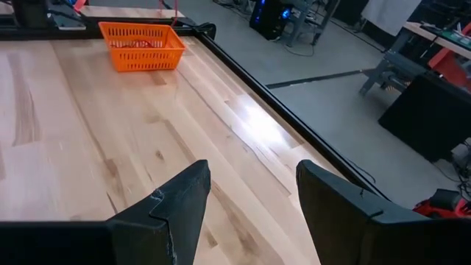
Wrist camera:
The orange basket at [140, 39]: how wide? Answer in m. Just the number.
0.166
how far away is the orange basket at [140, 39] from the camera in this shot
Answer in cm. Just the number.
54.5
